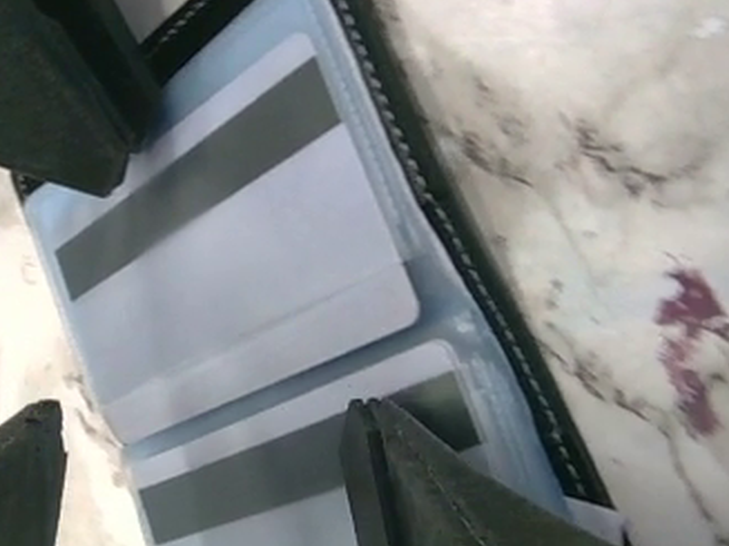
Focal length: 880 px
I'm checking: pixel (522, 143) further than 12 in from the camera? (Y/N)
N.
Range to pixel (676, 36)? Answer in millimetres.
About 131 mm.
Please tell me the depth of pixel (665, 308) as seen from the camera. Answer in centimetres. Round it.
About 14 cm.
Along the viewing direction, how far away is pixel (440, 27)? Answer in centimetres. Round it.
About 15 cm.
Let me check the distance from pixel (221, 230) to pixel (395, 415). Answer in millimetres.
About 55 mm.
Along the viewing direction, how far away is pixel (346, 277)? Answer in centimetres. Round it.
About 15 cm.
